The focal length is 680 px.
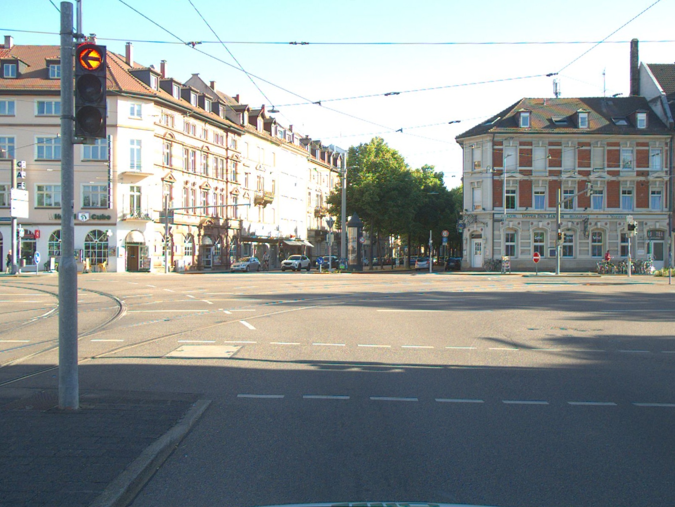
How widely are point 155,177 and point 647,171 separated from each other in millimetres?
42437

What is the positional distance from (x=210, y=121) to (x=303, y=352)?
62.1m

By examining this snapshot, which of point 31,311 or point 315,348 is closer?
point 315,348

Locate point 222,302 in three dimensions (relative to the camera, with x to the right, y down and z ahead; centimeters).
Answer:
(-309, 126, 1850)

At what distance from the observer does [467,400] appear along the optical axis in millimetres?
7044

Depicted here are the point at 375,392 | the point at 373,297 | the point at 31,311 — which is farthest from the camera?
the point at 373,297

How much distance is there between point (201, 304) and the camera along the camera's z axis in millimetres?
17969

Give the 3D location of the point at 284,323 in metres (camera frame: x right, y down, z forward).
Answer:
(-1.04, 1.32, 13.47)

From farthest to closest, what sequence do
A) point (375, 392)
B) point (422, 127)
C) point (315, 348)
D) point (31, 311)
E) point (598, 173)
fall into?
point (598, 173), point (422, 127), point (31, 311), point (315, 348), point (375, 392)

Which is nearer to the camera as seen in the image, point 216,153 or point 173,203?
point 173,203

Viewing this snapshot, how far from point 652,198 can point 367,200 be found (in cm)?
2574

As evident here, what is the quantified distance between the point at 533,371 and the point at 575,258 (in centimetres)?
5190

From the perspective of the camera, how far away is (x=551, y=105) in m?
61.6

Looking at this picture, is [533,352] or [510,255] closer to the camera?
[533,352]

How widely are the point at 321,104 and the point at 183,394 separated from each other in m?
13.8

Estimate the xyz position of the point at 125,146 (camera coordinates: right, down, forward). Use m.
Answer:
(-17.81, -8.57, 57.58)

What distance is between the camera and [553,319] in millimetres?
15020

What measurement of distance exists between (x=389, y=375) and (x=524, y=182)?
5217 centimetres

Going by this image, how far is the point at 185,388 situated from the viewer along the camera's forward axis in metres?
7.28

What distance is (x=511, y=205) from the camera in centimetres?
6350

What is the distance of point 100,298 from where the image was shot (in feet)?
66.9

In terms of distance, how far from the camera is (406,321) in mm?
14340

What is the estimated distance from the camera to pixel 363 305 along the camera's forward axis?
709 inches
